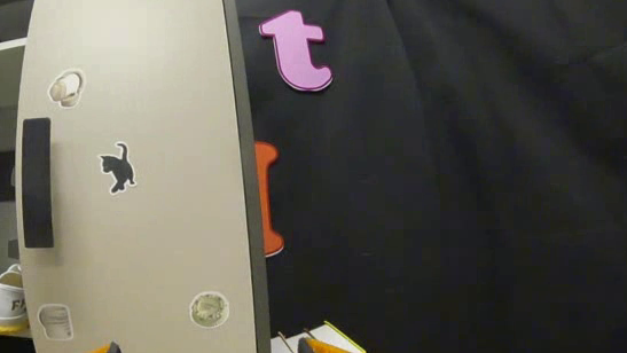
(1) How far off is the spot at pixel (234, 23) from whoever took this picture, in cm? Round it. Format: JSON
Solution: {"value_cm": 45}
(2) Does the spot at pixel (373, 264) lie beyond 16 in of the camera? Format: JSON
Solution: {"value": true}
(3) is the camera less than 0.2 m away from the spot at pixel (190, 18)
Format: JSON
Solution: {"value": false}
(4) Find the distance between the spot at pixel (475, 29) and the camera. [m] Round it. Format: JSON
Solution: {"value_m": 0.90}
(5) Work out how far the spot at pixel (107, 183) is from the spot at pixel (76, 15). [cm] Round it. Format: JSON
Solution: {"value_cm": 28}
